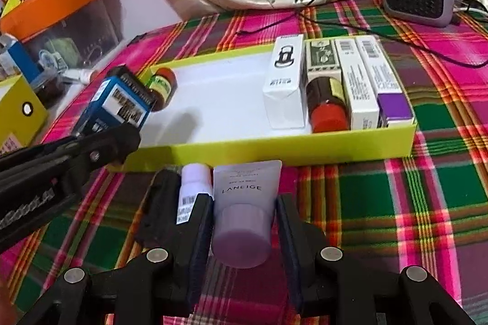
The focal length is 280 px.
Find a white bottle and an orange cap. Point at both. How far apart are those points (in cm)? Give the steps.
White bottle: pixel (195, 174), depth: about 20.0 cm
Orange cap: pixel (329, 117), depth: about 20.0 cm
Gap across the image: about 10.7 cm
Depth gap = 20.0 - 20.0 = 0.0 cm
Distance = sqrt(gap across the image^2 + depth gap^2) = sqrt(10.7^2 + 0.0^2) = 10.7 cm
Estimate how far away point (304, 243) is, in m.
0.087
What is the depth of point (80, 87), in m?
0.484
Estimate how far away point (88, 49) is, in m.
0.537
